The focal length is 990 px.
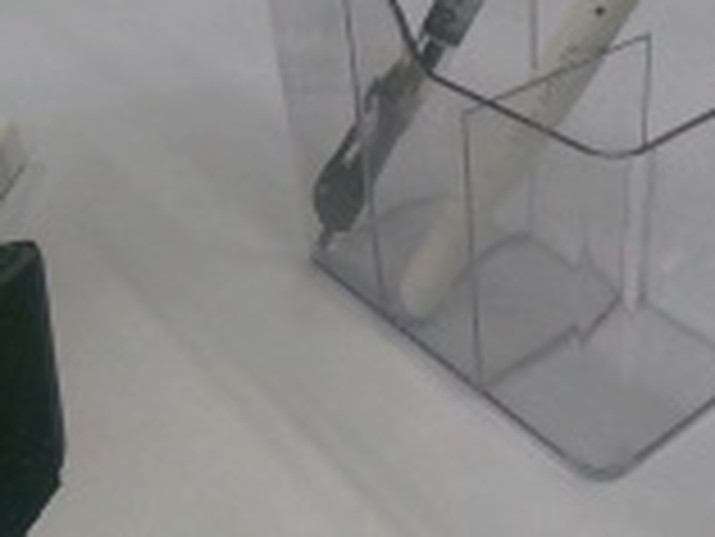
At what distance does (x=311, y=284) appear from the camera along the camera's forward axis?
0.302 metres

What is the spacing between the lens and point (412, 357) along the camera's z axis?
27.1 cm

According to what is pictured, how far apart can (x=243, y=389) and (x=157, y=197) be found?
11.1 centimetres

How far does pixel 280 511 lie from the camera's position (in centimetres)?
23.2

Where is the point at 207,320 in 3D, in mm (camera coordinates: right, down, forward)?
(-43, 15, 292)

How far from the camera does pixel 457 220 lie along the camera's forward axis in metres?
0.226

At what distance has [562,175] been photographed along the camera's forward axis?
0.188 m

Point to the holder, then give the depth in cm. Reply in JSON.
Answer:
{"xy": [653, 229], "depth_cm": 19.0}

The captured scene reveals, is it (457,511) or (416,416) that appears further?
(416,416)

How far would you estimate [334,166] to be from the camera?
0.267 metres

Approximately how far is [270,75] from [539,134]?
0.847ft

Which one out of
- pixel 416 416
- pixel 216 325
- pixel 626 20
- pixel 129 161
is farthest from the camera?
pixel 129 161

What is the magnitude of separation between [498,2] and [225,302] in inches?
4.65

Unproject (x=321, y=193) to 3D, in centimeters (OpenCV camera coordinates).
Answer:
(-1.0, -2.2, 28.2)

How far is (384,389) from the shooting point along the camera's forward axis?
260 mm

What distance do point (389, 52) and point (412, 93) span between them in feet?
0.035

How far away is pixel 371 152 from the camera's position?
245mm

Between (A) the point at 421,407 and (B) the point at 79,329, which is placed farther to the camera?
(B) the point at 79,329
